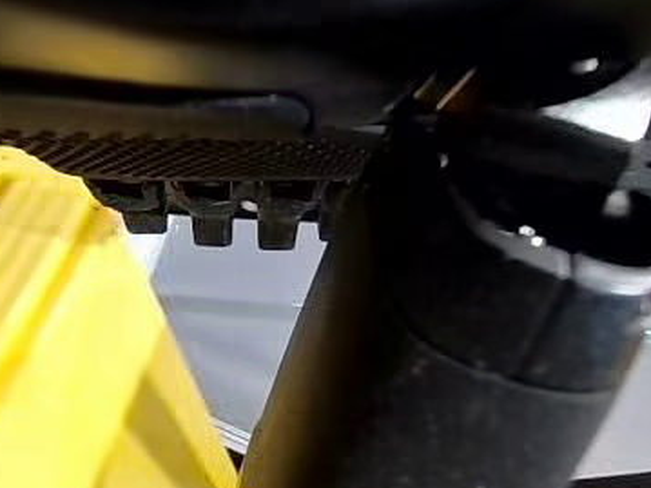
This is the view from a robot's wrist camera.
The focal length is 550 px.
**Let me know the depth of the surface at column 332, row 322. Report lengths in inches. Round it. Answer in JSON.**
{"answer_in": 3}

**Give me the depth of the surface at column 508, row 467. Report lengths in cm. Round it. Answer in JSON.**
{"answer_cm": 7}

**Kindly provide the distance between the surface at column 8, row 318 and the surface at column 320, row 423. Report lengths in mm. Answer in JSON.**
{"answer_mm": 221}

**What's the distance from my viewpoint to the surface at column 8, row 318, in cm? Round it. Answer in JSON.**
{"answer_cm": 24}

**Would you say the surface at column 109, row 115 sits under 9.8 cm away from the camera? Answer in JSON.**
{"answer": true}

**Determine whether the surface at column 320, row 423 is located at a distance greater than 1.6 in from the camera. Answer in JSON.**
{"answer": true}

